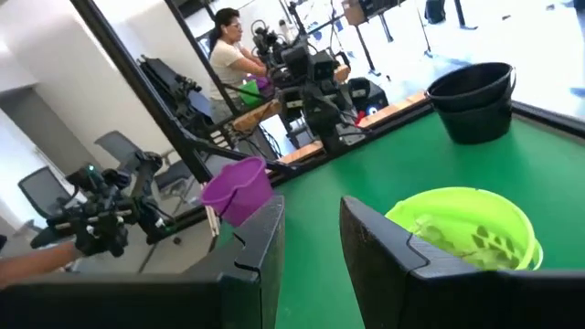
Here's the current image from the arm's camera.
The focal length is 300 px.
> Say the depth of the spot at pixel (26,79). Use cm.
Roughly 354.8 cm.
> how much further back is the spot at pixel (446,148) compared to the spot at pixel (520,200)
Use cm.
The spot at pixel (446,148) is 19.0 cm farther back.
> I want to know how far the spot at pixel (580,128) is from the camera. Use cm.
Depth: 46.9 cm.
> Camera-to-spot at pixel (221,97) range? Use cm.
Looks like 234.3 cm.
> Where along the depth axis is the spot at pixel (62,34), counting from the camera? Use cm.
336.0 cm from the camera.
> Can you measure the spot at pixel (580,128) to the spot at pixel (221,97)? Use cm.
217.6 cm or so.
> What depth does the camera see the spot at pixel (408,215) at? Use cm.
36.8 cm or so.
